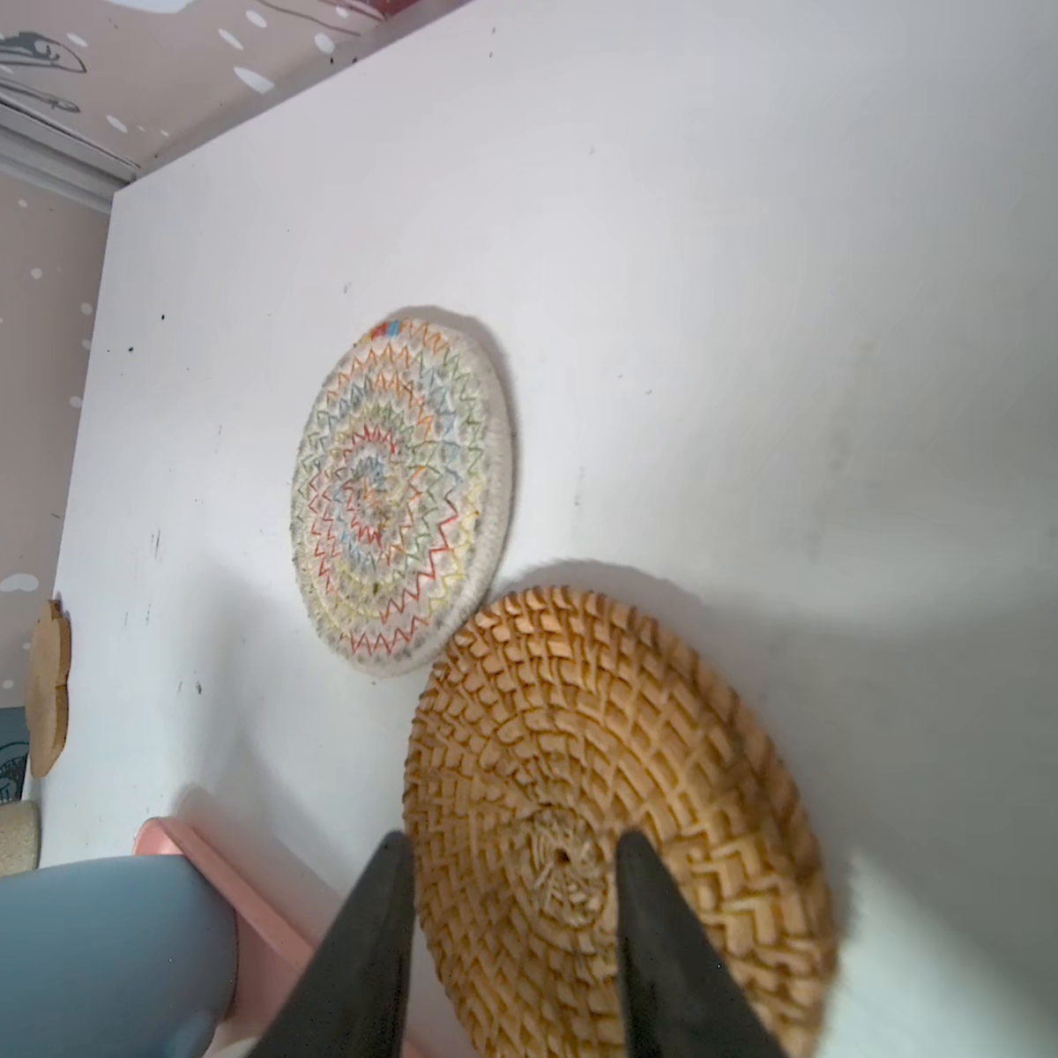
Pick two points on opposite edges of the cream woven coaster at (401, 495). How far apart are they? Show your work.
Real span: about 10.3 cm
Edges: (383, 677), (421, 312)
Span in pixels = sqrt((421 - 383)^2 + (677 - 312)^2) = 367 px
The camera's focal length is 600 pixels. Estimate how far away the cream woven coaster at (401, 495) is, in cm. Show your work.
Distance from the camera = focal length * real span / span in pixels = 600 * 10.3 / 367 = 16.8 cm
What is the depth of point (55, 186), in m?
0.497
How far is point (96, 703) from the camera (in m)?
0.386
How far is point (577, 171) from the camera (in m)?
0.148
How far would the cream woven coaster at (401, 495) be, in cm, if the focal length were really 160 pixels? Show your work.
Distance from the camera = focal length * real span / span in pixels = 160 * 10.3 / 367 = 4.5 cm
